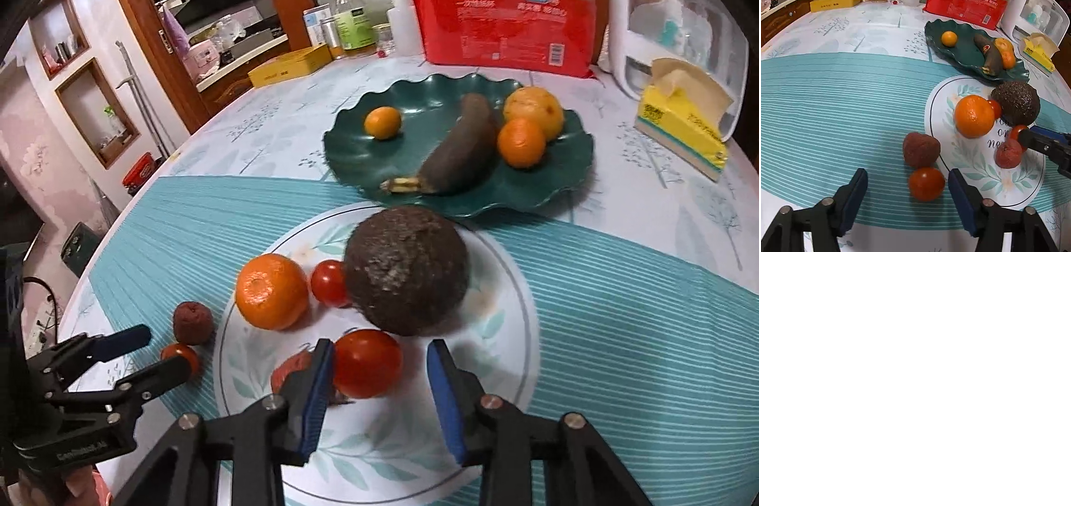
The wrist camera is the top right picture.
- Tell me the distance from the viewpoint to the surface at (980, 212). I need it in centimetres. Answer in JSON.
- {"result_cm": 6.8}
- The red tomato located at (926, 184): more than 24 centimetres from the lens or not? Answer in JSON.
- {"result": false}
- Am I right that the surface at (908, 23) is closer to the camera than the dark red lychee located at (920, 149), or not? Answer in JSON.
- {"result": false}
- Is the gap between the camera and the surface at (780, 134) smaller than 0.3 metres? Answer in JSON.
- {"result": true}
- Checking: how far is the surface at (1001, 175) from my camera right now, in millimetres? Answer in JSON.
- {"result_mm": 147}
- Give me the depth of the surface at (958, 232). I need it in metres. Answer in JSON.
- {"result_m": 0.110}
